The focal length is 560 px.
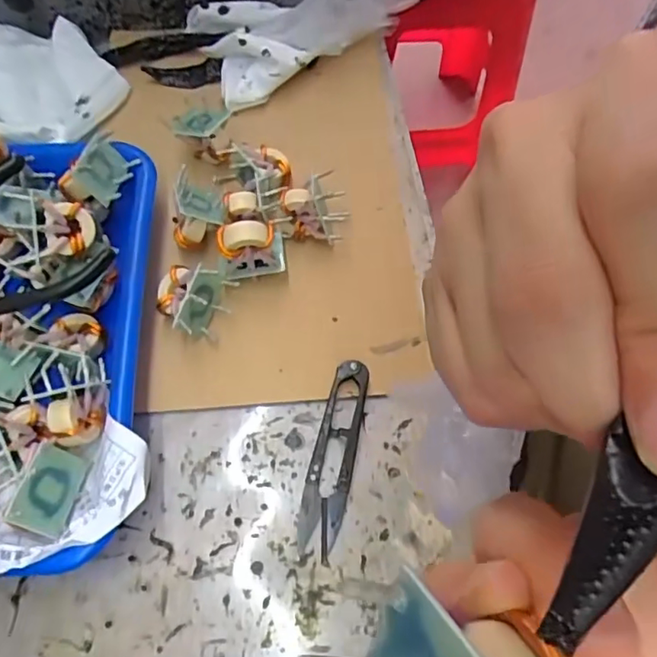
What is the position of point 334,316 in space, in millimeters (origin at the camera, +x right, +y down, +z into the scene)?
(3, -7, 339)

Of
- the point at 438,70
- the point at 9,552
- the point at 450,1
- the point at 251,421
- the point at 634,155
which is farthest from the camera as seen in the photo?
the point at 438,70

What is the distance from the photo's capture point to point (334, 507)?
294mm

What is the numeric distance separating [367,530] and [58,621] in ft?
0.514

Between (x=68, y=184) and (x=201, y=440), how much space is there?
16.8 centimetres

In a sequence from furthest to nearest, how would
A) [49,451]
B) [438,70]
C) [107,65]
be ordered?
[438,70] > [107,65] > [49,451]

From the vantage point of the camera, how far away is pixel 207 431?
31.4 centimetres

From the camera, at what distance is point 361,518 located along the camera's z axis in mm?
294

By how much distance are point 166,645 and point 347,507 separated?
0.354 feet

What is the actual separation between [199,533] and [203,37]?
0.342 metres

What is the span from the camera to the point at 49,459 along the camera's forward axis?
27.4cm

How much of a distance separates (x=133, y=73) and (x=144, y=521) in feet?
1.010

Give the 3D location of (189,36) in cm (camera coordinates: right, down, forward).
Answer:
(-10.2, -21.4, 41.4)

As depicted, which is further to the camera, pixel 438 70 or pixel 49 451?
pixel 438 70

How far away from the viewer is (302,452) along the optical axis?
30.8cm

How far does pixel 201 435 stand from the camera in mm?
312

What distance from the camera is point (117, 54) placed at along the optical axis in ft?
1.343

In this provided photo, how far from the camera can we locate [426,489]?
30.2 cm

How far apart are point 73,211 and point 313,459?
184mm

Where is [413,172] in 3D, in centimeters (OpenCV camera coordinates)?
(5.8, -10.7, 38.7)

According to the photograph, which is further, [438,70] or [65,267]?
[438,70]

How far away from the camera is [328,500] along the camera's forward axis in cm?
29.5

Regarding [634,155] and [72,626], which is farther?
[72,626]
